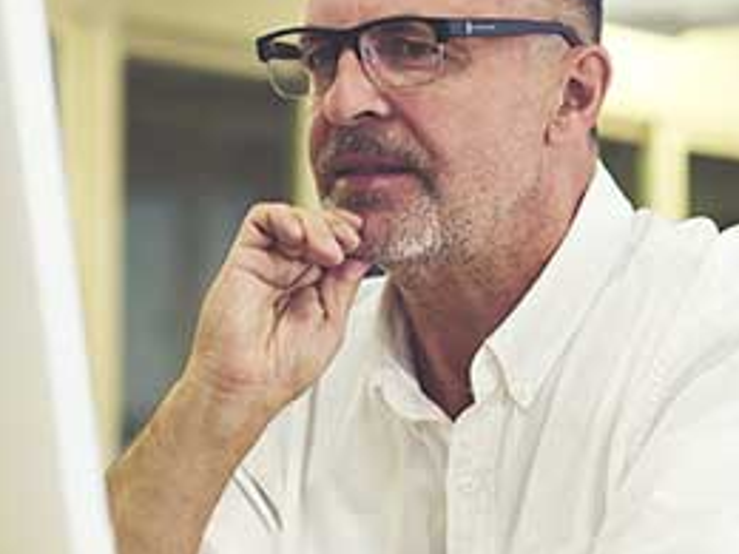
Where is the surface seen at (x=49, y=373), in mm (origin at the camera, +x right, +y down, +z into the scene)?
(-157, 48, 1302)

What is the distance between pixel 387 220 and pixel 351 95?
0.12 meters

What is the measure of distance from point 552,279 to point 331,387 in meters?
0.26

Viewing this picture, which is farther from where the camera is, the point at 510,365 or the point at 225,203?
the point at 225,203

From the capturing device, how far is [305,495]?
230 centimetres

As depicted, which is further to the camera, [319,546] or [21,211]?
[319,546]

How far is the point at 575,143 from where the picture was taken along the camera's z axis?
2.30m

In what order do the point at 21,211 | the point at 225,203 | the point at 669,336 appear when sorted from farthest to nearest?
the point at 225,203
the point at 669,336
the point at 21,211

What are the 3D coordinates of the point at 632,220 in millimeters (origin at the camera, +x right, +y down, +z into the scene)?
(225, -49, 2287)

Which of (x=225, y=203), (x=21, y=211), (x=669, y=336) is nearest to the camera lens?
(x=21, y=211)

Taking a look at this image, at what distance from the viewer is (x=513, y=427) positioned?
2.16 meters

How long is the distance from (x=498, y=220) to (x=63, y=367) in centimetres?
96

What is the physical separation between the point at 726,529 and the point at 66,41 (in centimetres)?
663

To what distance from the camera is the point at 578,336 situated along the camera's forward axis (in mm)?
2164

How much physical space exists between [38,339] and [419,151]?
2.98ft

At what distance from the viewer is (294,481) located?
2291 millimetres

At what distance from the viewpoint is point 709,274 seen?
2087 mm

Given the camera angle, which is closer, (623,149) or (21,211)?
(21,211)

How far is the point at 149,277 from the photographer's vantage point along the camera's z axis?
342 inches

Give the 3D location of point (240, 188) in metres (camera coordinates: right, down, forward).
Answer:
(-0.45, -0.31, 9.21)

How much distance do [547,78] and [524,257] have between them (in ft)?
0.50

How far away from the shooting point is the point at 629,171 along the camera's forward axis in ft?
34.4

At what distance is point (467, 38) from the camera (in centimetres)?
216
